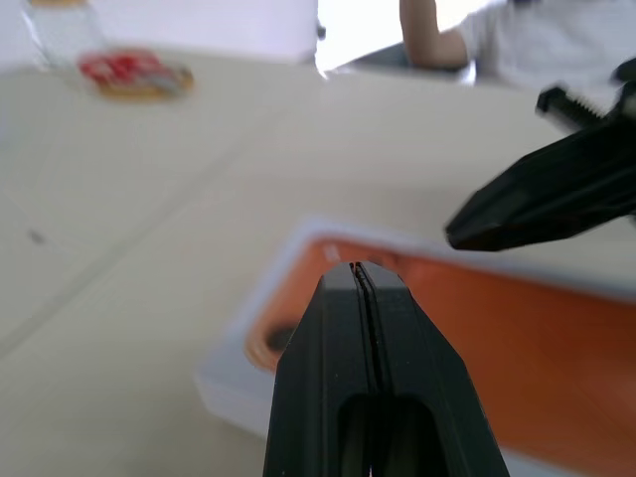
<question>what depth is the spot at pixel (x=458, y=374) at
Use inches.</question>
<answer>approx. 2.4 in</answer>
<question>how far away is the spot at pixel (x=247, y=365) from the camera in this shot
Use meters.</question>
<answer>approx. 0.134 m</answer>
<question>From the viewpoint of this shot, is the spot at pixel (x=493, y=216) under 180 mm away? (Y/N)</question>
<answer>Y</answer>
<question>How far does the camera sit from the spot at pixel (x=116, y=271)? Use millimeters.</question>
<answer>approx. 220 mm</answer>
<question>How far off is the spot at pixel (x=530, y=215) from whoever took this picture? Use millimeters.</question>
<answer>approx. 135 mm</answer>
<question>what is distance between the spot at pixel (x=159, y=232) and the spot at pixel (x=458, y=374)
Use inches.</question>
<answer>approx. 8.9 in</answer>
